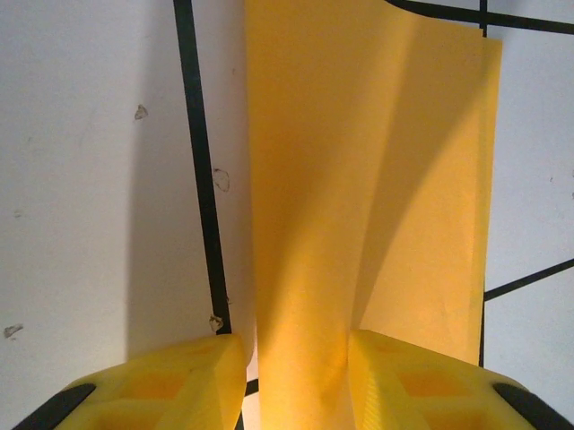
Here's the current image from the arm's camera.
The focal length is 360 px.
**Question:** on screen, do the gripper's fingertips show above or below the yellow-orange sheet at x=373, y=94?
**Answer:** below

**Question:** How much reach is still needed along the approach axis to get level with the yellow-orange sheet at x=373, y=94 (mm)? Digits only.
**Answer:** 34

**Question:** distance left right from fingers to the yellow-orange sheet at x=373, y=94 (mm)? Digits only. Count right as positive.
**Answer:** +23

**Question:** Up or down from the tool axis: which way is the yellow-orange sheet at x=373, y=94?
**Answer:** up

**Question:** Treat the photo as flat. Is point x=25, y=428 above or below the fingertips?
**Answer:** below

